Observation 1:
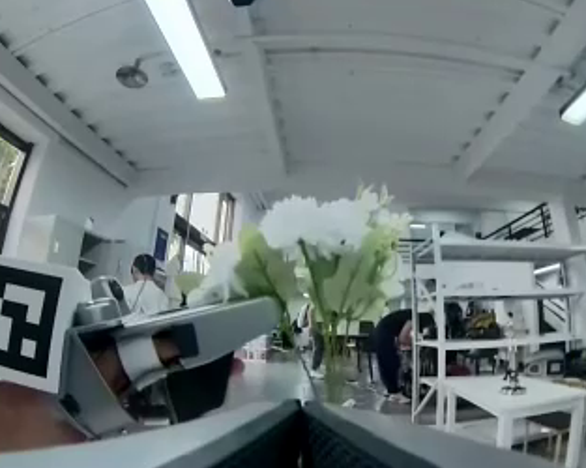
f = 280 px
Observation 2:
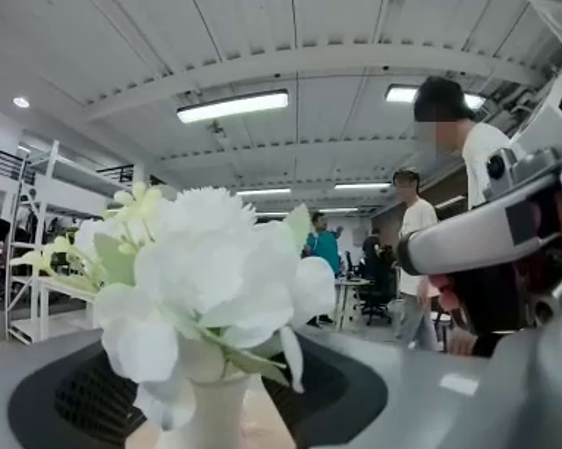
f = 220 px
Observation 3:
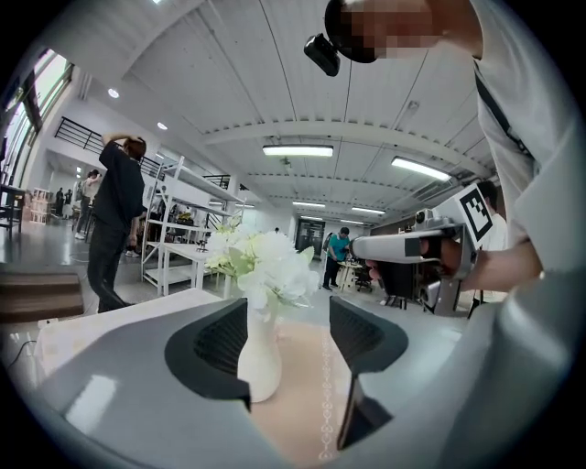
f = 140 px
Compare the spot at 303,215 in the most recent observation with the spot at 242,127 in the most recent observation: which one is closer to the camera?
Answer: the spot at 242,127 in the most recent observation
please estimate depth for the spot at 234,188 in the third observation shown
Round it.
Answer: 364 cm
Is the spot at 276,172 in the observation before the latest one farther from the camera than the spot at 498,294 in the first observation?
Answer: yes
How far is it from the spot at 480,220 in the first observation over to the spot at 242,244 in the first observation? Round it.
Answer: 823 cm
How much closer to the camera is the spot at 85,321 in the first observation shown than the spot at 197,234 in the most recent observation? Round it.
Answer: 469 cm
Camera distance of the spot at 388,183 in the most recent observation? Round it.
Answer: 314 cm
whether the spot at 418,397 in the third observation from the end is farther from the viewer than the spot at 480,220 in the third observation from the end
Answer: no
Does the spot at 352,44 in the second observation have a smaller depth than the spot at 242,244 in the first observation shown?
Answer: no
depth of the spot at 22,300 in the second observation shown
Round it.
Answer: 126 cm
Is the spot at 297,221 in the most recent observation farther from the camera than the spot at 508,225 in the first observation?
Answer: no
